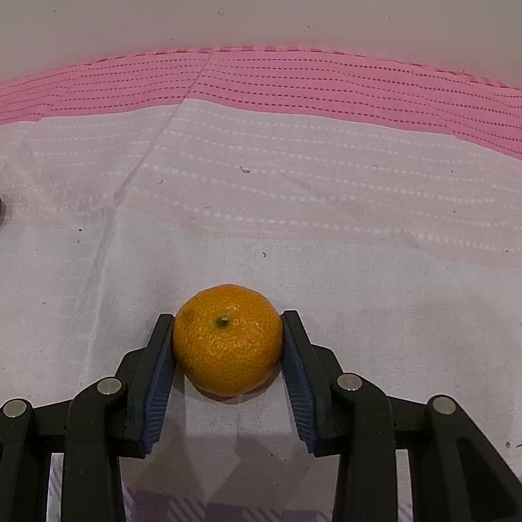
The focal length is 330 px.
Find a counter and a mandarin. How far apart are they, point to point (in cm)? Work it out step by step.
Counter: pixel (282, 210), depth ≈ 17.0 cm
Mandarin: pixel (228, 339), depth ≈ 9.7 cm
Offset across the image ≈ 5.5 cm
Depth offset = 17.0 − 9.7 = 7.3 cm
Straight-line distance = √(offset across the image² + depth offset²) = √(5.5² + 7.3²) = 9.1 cm
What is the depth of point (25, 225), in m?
0.171
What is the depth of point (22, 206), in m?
0.182
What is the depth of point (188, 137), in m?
0.207
